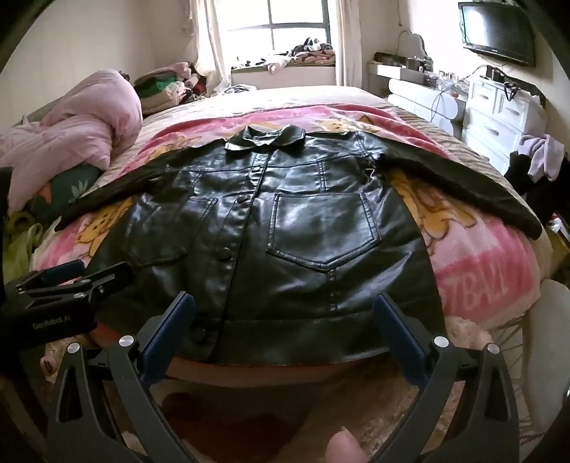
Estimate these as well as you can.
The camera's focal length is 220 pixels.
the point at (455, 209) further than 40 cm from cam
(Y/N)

N.

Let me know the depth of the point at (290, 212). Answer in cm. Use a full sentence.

Looking through the camera, the point at (290, 212) is about 29.1 cm away.

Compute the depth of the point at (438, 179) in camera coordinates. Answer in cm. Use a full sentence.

The distance from the camera to the point at (438, 179) is 29.6 cm.

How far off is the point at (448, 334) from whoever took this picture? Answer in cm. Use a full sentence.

The distance between the lens and the point at (448, 334) is 14.6 cm.

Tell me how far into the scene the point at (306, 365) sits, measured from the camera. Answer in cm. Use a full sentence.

Relative to the camera, the point at (306, 365) sits at a depth of 15.1 cm.

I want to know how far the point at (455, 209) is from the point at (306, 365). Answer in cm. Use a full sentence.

The point at (455, 209) and the point at (306, 365) are 31.5 cm apart.

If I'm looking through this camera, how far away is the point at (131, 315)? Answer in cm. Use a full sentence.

The camera is separated from the point at (131, 315) by 19.1 cm.

